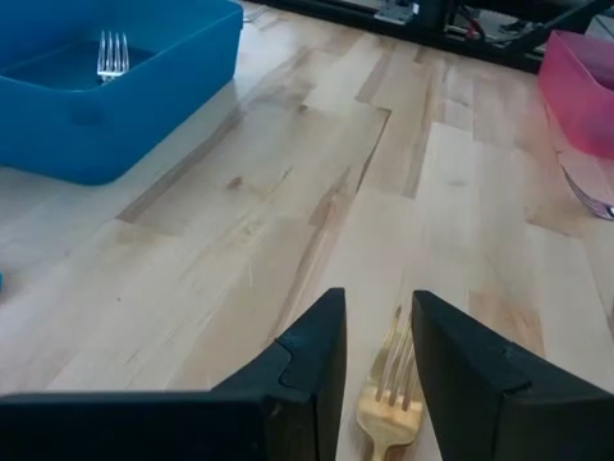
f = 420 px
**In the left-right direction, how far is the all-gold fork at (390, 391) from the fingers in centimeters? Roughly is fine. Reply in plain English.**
Taken left-right from the claw, the all-gold fork at (390, 391) is located 1 centimeter right.

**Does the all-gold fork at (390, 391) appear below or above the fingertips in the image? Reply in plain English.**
The all-gold fork at (390, 391) appears below the fingertips in the image.

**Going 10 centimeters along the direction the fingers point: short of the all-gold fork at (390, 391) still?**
no

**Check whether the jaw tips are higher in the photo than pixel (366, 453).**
Yes.

